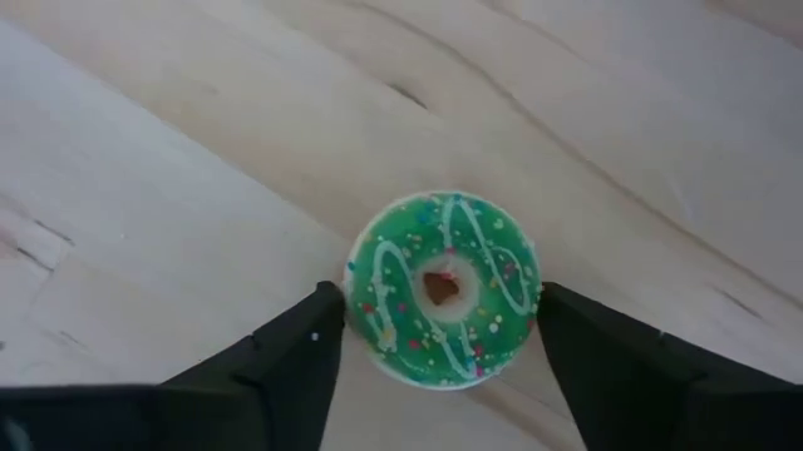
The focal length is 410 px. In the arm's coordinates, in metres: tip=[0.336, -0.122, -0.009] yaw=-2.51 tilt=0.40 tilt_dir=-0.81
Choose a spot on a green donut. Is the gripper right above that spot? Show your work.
Green donut: at (442, 291)
Spot straight below the gripper: (441, 297)
Offset right in the picture ≈ 0.000 m
Offset up in the picture ≈ 0.003 m
Picture right, in the arm's axes = (cos(yaw), sin(yaw)) = (cos(-2.51), sin(-2.51)) = (-0.807, -0.590)
Picture up, in the arm's axes = (-sin(yaw), cos(yaw)) = (0.590, -0.807)
Move = offset right × picture right + offset up × picture up = 0.000 × (-0.807, -0.590) + 0.003 × (0.590, -0.807) = (0.002, -0.002) m
Target = tip + move = (0.336, -0.122) + (0.002, -0.002) = (0.338, -0.124) m
Length of the move = √(0.002² + (-0.002)²) = 0.003 m
Lined up (within 0.02 m)? 0.003 < 0.02, so yes
